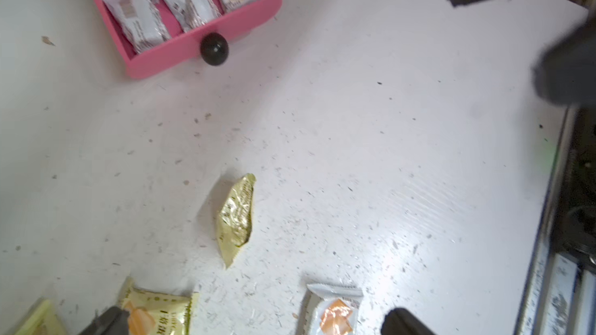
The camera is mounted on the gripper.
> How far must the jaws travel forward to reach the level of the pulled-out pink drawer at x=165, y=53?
0.232 meters
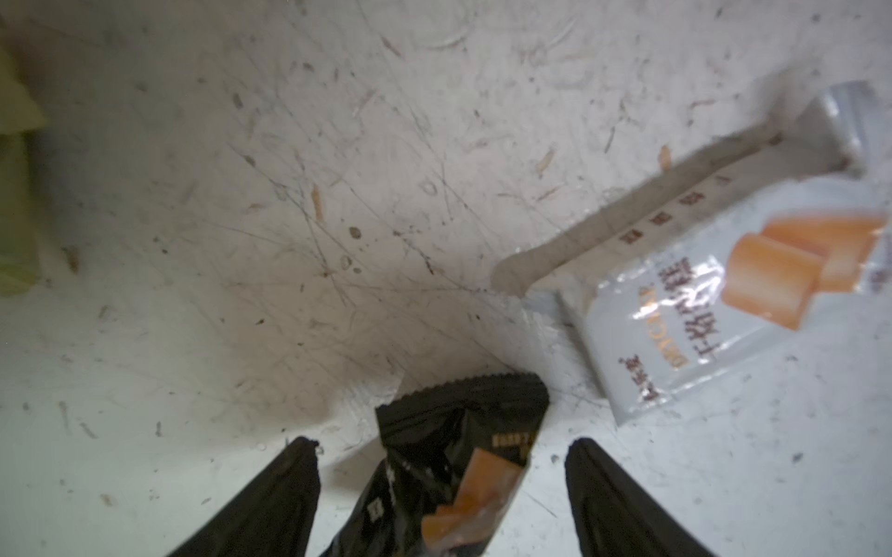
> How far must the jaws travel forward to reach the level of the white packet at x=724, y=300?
0.006 meters
